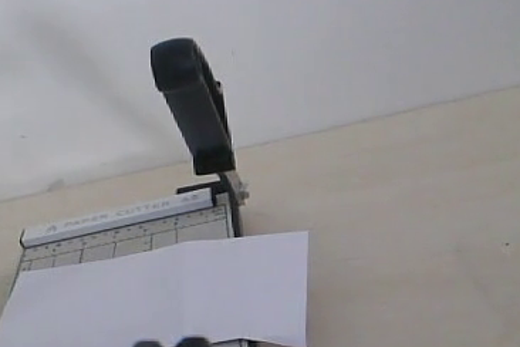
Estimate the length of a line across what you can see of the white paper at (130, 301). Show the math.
Real size ≈ 21.6 cm
Edges: (5, 310), (305, 289)
Size in the image = sqrt((305 - 5)^2 + (310 - 289)^2) = 301 px
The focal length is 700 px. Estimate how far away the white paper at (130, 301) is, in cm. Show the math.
Distance from the camera = focal length * real size / size in the image = 700 * 21.6 / 301 = 50.2 cm
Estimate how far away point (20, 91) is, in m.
0.667
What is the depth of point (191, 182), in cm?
66.6
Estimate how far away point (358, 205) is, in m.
0.563
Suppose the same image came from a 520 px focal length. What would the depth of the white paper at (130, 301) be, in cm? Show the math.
Distance from the camera = focal length * real size / size in the image = 520 * 21.6 / 301 = 37.3 cm
